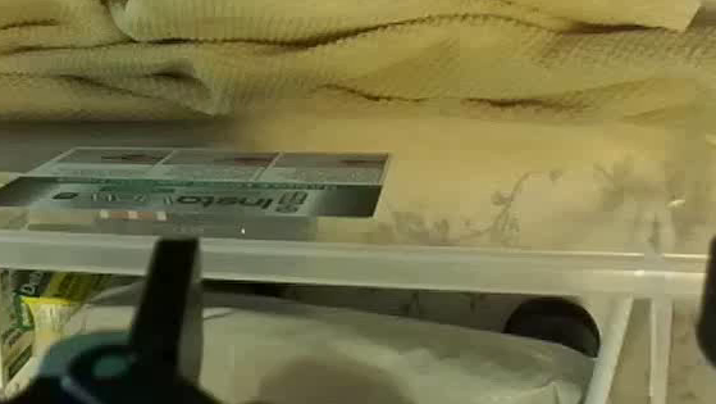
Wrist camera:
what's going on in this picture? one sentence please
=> it's a dim close-up of a storage spot with folded yellowish ribbed fabric at the top, a printed card with upside-down lettering, pale rails across the middle, and a white bundle plus some packaging below.
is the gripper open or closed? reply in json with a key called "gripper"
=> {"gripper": "open"}
I'd like the distance from the camera to the spot at pixel (391, 395). Round it.
=> 45 centimetres
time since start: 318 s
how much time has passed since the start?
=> 318 seconds have passed since the start.
